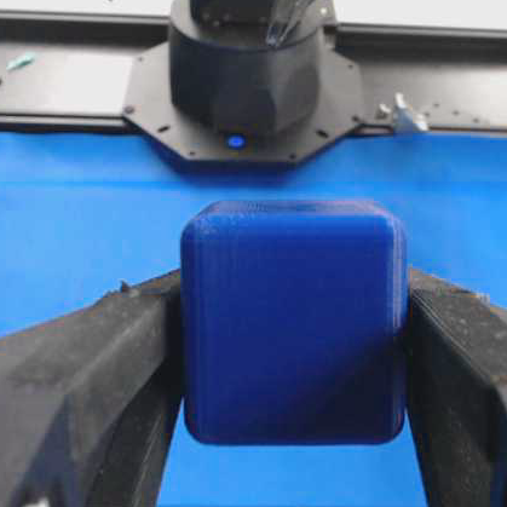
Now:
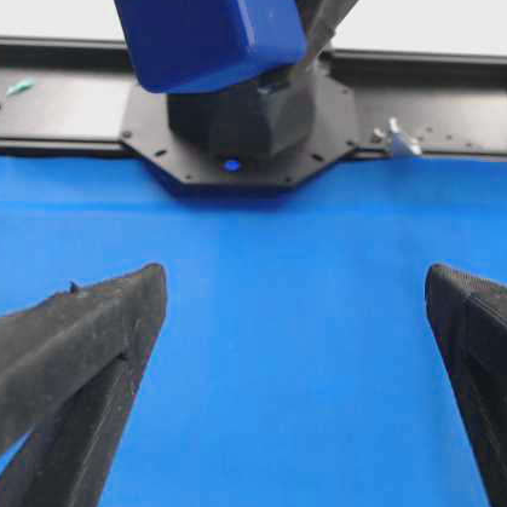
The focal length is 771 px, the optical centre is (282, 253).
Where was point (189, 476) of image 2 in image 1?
[193, 455]
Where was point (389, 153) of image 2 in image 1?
[394, 129]
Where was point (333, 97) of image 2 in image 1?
[338, 72]
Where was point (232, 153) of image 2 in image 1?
[237, 129]
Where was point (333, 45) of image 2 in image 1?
[338, 18]
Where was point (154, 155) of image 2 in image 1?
[157, 131]
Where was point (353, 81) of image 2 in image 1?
[359, 56]
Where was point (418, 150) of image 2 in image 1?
[424, 126]
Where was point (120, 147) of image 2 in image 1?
[122, 122]
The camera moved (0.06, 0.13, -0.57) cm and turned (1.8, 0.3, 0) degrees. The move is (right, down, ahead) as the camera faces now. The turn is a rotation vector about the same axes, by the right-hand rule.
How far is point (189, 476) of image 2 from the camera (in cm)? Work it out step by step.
Match in image 1: (193, 455)
Lens distortion: small
Without the rotation = (193, 455) rotated by (-1.8, -0.3, 0) degrees = (188, 481)
Parallax in y = 481 - 476 = 5 px, too small to triangulate
Depth by eye: about 44.5 cm
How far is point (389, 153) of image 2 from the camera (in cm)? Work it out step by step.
Match in image 1: (394, 129)
Lens distortion: small
Without the rotation = (394, 129) rotated by (-1.8, -0.3, 0) degrees = (389, 154)
Parallax in y = 154 - 153 = 1 px, too small to triangulate
Depth by eye: about 64.6 cm
